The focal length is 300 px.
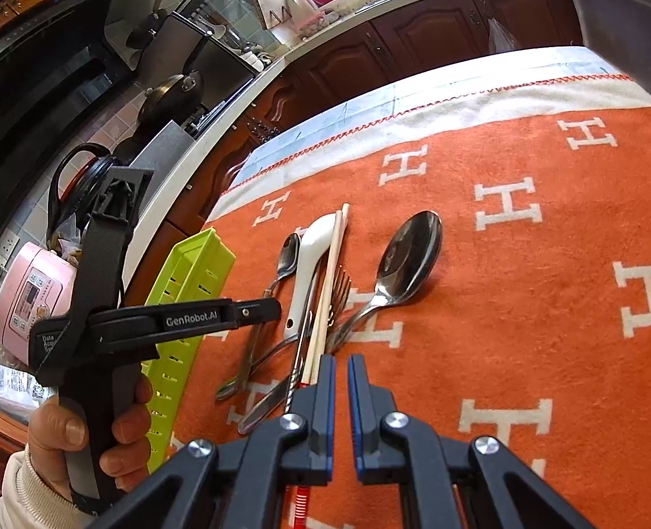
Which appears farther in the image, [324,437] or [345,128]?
[345,128]

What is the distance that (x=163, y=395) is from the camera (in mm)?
241

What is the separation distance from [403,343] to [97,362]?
166 millimetres

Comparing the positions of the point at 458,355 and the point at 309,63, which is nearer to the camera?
the point at 458,355

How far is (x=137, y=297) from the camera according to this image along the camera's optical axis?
45.3 cm

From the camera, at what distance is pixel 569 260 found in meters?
0.122

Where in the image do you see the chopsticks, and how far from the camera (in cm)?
[325, 295], 19.6 cm

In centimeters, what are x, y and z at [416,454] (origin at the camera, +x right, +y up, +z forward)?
(2.2, -4.6, 5.8)

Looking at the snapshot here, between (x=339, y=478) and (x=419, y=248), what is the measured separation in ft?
0.459

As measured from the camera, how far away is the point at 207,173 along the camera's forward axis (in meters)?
0.622

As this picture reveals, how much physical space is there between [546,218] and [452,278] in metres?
0.075

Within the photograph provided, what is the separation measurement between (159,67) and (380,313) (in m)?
1.356

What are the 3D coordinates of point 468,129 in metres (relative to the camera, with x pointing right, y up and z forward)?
(0.130, 0.128, 0.230)

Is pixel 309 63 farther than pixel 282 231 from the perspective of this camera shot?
Yes

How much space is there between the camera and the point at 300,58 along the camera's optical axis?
0.909 metres

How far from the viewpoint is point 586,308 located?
0.103 meters

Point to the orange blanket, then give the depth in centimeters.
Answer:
[553, 321], 11.3 centimeters

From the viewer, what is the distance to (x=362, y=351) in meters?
0.172

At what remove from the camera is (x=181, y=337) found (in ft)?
0.432
